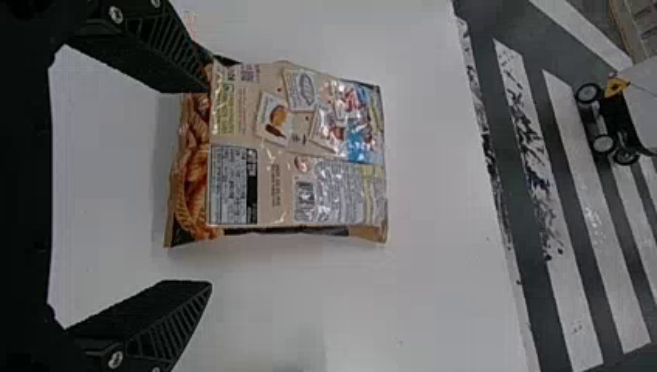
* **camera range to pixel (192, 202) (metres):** 0.245
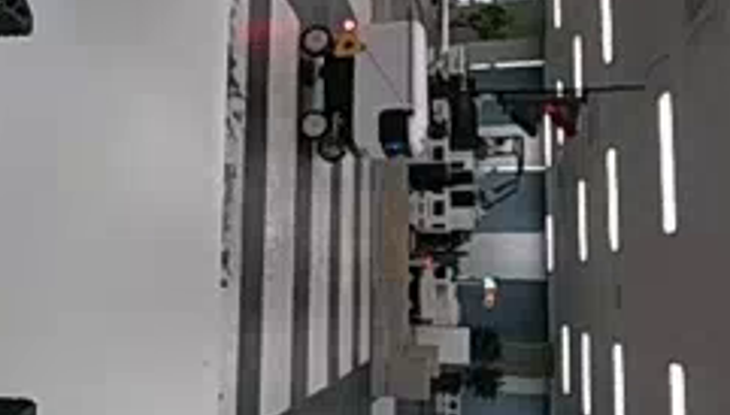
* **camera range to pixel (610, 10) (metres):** 8.426
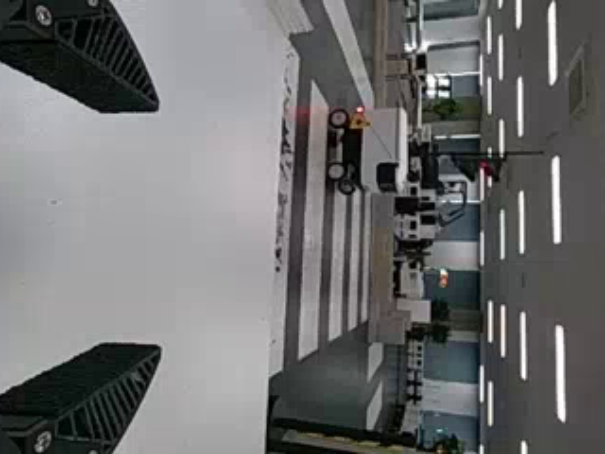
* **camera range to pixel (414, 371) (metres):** 12.676
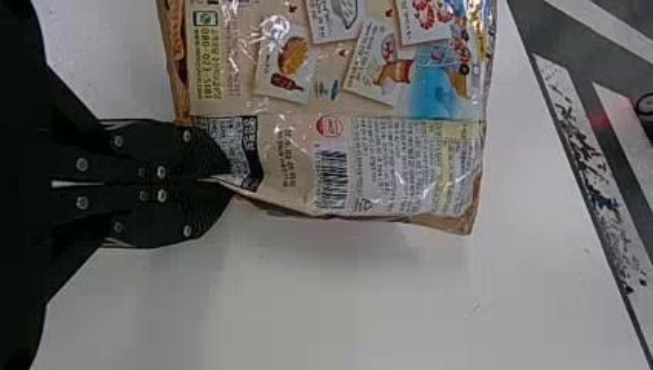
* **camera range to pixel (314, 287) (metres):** 0.191
